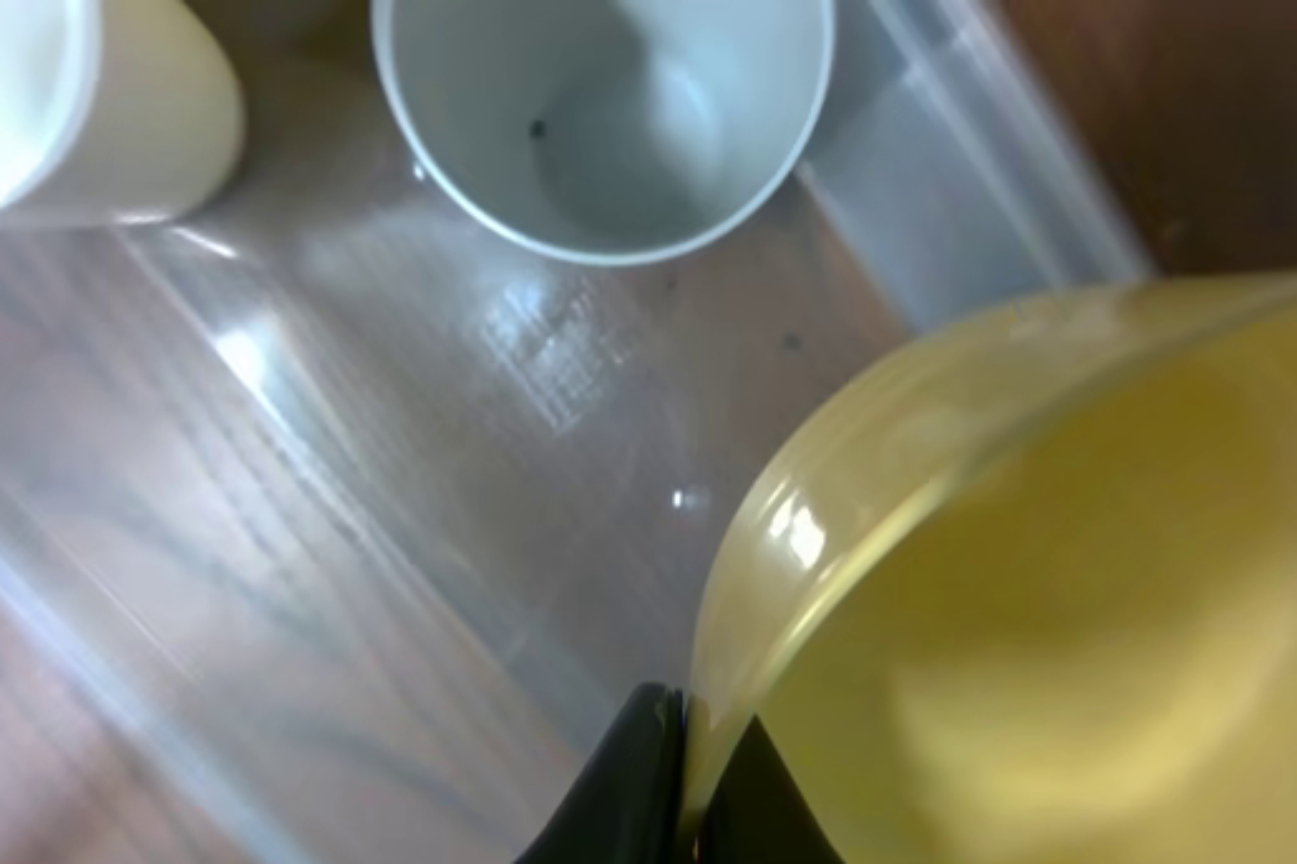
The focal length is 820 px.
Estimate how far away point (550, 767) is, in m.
0.259
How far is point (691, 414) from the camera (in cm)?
24.1
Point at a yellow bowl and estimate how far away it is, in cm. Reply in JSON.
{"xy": [1099, 615], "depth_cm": 10.9}
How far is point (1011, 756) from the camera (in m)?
0.112
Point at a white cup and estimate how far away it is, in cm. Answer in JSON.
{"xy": [605, 117], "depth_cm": 22.5}
